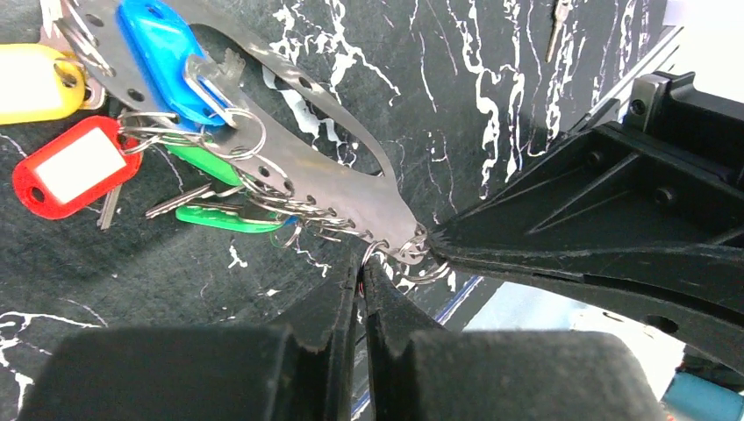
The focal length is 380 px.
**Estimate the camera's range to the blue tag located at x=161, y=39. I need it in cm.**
11.3

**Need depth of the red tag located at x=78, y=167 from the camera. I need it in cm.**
13.0

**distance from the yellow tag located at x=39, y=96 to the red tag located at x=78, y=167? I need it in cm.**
2.4

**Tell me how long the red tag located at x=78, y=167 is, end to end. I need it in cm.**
3.8

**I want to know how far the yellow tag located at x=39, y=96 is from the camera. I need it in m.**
0.122

